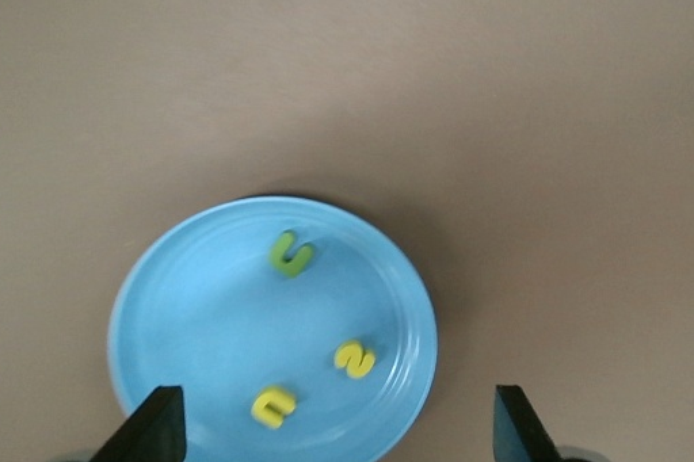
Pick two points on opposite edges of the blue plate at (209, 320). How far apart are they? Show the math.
True span: about 19.6 cm
Edge pixels: (165, 234), (385, 453)
Apparent span = sqrt((385 - 165)^2 + (453 - 234)^2) = 310 px
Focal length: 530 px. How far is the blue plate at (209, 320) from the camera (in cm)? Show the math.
Depth = focal length * true span / apparent span = 530 * 19.6 / 310 = 33.5 cm
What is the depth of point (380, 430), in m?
0.343
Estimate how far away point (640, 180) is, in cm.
34.6
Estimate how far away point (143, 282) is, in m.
0.311
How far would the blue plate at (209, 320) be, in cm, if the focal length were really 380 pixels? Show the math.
Depth = focal length * true span / apparent span = 380 * 19.6 / 310 = 24.0 cm
